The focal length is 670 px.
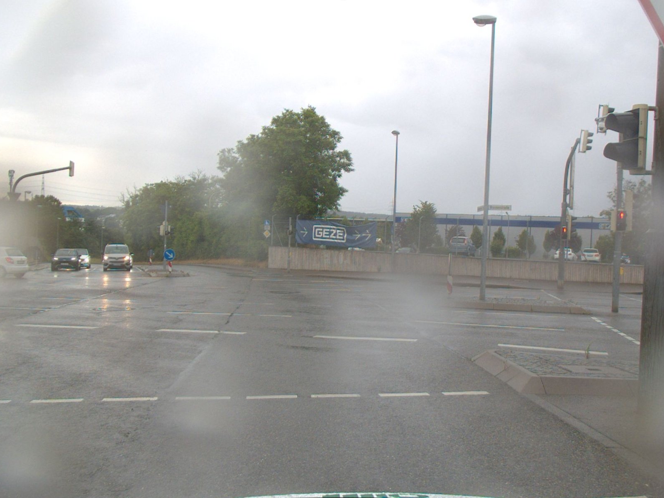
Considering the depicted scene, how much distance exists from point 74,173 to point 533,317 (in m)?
33.5

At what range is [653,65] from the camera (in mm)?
6267

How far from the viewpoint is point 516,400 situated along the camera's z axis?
6.77 m

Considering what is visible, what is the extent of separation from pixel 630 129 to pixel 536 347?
5.20 meters

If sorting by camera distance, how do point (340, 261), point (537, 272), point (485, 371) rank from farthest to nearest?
point (340, 261) > point (537, 272) > point (485, 371)

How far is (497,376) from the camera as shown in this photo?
8072 millimetres

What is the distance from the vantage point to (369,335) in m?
12.0

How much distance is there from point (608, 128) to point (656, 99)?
49cm

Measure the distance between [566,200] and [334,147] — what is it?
79.4ft

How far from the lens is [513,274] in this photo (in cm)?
3489

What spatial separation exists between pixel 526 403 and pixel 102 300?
51.4 feet

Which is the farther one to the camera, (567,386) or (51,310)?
(51,310)

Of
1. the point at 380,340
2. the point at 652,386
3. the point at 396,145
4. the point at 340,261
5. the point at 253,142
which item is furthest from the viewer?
the point at 253,142

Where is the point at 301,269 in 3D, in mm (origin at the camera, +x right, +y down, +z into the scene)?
(-2007, 1299, 44821)

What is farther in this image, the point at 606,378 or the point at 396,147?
the point at 396,147

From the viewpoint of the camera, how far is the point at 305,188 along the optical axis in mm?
47958

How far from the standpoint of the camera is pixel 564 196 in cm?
3119

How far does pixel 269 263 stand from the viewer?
154ft

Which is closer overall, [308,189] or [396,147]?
[396,147]

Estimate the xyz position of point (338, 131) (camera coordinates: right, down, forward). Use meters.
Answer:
(0.50, -8.45, 50.67)

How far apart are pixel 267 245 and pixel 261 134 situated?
795 cm

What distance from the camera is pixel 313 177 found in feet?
156

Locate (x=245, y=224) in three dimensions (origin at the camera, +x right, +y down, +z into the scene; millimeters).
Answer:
(-7838, -2116, 60393)
